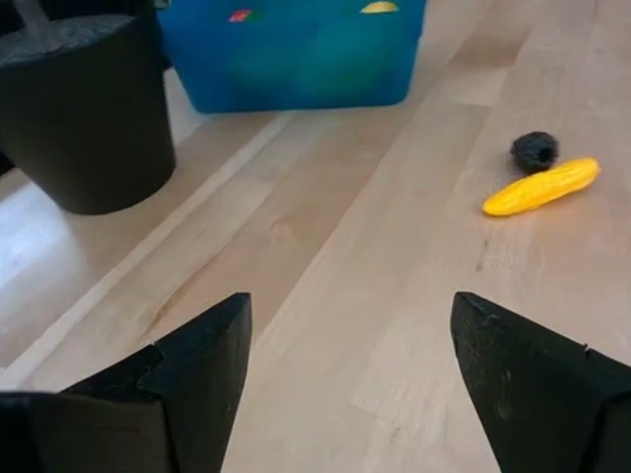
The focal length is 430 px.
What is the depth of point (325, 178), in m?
0.26
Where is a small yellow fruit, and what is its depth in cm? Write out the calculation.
Location: (542, 188)
Edge pixels: (483, 211), (598, 165)
Apparent size = sqrt((598 - 483)^2 + (211 - 165)^2) = 124 px
Physical size ≈ 6.4 cm
Depth = focal length * physical size / apparent size = 430 * 6.4 / 124 = 22.2 cm
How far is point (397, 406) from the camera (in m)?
0.16
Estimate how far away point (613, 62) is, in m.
0.32
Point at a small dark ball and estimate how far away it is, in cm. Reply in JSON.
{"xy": [535, 145], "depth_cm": 22.9}
